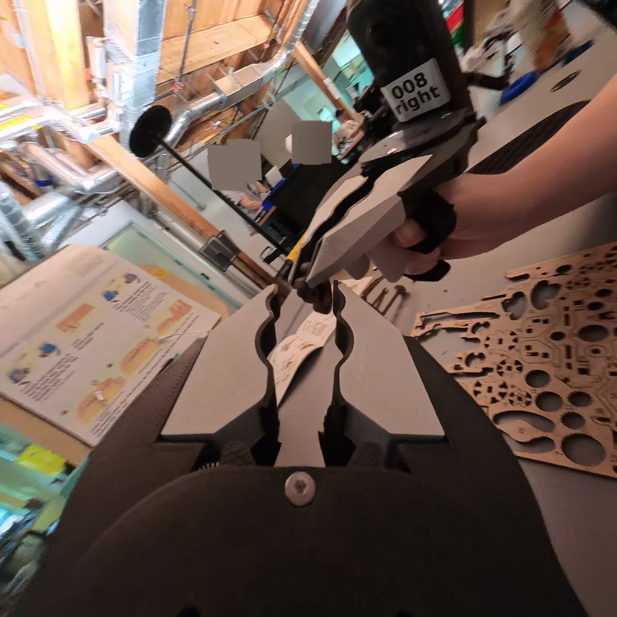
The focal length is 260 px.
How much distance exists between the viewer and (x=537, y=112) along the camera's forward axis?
416 mm

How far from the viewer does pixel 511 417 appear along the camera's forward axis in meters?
0.17

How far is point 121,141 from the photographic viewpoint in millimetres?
3032

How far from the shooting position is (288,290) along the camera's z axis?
3.33 meters

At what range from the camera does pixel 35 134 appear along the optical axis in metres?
2.68

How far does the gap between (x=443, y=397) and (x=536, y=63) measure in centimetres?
88.1

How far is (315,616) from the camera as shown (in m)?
0.04

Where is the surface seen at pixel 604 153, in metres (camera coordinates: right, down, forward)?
(0.194, -0.102, 0.169)

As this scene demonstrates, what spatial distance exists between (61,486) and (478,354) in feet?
18.91

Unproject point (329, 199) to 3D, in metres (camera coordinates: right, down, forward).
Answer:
(0.015, -0.079, 0.188)

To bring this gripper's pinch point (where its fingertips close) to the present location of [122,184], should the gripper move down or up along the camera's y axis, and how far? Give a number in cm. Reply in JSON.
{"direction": "up", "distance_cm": 149.0}

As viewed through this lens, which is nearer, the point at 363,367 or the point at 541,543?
the point at 541,543

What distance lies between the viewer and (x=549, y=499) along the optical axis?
0.13 meters

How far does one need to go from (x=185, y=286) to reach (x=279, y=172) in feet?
7.63

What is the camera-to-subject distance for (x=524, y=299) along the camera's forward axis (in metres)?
0.22

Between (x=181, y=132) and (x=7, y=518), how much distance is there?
5.73 m

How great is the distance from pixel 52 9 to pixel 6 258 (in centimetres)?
193.8

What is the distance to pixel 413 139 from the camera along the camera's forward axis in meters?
0.17

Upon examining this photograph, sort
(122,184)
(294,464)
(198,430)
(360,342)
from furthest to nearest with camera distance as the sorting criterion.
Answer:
(122,184)
(294,464)
(360,342)
(198,430)

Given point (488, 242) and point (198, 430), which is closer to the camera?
point (198, 430)

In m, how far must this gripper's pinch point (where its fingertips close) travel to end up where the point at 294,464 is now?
0.24

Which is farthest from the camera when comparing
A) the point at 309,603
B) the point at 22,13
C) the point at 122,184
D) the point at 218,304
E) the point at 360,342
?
the point at 122,184

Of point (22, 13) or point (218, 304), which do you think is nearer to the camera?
point (218, 304)

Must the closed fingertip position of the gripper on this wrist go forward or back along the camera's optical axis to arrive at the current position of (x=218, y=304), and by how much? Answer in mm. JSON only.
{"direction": "forward", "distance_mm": 404}

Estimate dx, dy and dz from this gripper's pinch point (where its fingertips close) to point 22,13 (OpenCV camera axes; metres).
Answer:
(-2.052, -2.102, 1.704)

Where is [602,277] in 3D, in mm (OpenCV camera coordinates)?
(205, -21, 180)

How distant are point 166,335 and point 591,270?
0.57 meters
